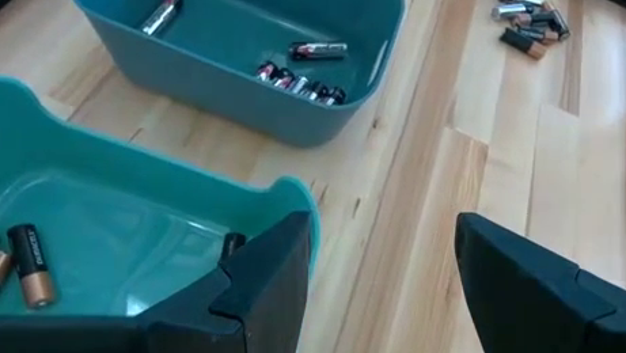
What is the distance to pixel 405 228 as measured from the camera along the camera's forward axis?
1.079 feet

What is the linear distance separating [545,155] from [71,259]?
14.94 inches

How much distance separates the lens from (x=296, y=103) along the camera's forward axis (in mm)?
276

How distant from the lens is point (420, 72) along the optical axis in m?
0.400

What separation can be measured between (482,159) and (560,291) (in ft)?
1.070

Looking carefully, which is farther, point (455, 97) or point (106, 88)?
point (455, 97)

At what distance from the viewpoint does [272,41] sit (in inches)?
14.90

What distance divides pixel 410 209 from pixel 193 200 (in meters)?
0.159

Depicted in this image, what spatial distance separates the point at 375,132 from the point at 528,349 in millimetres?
298

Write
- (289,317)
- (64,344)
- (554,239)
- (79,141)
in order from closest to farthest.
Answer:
(64,344)
(289,317)
(79,141)
(554,239)

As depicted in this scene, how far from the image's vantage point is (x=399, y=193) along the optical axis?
34.1 cm

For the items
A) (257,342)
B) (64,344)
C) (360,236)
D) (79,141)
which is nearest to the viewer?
(64,344)

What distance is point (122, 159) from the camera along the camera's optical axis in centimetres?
27.4

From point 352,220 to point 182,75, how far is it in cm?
15.4

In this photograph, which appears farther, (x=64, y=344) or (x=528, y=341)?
(x=528, y=341)

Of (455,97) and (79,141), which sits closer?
(79,141)

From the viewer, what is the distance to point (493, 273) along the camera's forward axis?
8.3cm

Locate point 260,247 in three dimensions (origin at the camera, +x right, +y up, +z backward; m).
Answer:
(-0.010, -0.013, -0.085)

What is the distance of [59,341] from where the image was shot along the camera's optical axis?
3.8cm

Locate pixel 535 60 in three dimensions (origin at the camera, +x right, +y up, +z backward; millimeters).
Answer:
(233, 121, -437)

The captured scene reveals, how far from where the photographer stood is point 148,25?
0.349 metres

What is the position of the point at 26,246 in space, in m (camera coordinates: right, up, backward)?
(-0.163, -0.040, -0.263)

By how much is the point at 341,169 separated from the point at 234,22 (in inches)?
6.31
